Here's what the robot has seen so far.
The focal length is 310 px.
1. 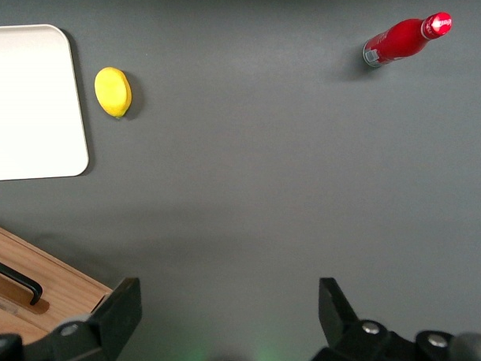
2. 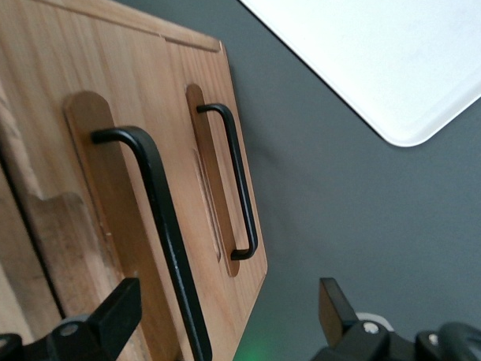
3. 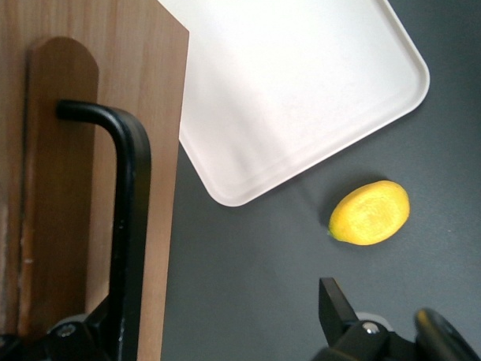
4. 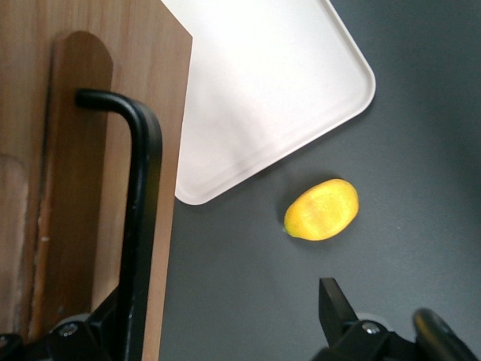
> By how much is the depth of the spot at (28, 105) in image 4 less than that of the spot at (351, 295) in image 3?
24.5cm
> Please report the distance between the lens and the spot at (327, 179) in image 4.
roughly 34.6cm
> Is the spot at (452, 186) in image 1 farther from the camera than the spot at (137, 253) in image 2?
yes
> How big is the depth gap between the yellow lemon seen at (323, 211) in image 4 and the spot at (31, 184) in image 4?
roughly 20.3cm
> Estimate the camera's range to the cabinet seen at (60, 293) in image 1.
roughly 55.7cm
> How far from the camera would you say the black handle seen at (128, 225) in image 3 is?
roughly 10.2cm
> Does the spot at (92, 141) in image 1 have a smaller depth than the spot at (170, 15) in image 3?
no
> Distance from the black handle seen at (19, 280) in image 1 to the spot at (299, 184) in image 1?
roughly 50.9cm
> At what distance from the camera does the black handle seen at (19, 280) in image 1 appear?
roughly 49.3cm
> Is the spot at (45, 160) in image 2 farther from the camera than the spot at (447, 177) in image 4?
no
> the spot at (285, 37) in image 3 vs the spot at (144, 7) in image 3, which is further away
the spot at (285, 37) in image 3
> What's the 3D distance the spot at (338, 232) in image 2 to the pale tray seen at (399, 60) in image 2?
roughly 23.2cm
